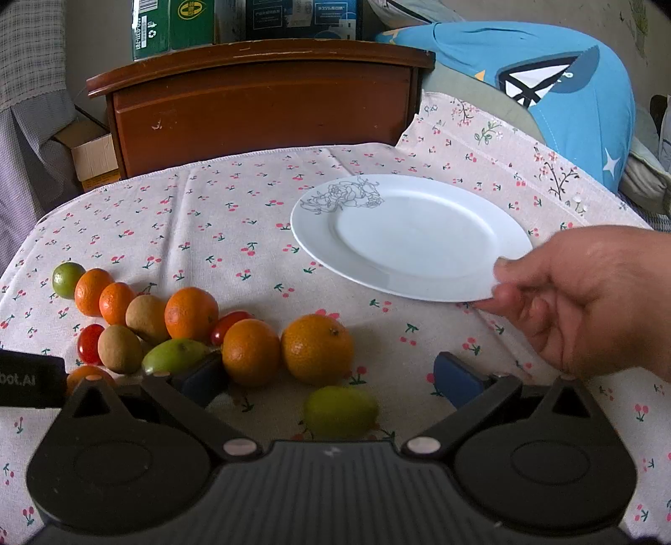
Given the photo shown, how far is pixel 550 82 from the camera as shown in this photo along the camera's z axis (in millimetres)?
198

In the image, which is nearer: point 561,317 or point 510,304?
point 561,317

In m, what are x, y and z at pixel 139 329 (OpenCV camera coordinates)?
(-0.104, 0.026, 0.145)

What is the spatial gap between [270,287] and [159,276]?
8.7cm

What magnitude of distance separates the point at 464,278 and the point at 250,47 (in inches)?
13.85

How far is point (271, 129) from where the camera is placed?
15.19 inches

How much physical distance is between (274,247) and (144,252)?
0.11 m

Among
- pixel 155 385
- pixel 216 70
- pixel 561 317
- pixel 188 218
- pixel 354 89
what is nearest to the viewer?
pixel 155 385

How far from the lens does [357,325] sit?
172mm

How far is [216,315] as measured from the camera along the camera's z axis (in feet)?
0.52

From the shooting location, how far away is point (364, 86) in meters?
0.38

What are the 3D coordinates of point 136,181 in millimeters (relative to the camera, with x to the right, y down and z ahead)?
(-258, -132, 340)

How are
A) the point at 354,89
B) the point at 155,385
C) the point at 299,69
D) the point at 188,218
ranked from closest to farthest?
the point at 155,385 → the point at 188,218 → the point at 299,69 → the point at 354,89

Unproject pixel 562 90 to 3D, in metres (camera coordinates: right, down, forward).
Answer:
(0.216, -0.179, 0.188)

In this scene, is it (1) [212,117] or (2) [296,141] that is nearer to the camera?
(1) [212,117]

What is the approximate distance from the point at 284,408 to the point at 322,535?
3.99 inches

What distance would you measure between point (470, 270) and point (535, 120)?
18.6 centimetres

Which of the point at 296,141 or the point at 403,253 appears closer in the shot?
the point at 403,253

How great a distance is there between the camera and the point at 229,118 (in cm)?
35.8

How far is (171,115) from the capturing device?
0.33 metres

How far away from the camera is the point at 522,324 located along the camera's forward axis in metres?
0.15

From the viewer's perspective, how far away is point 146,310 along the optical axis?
149 millimetres

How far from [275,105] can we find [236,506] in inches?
16.84
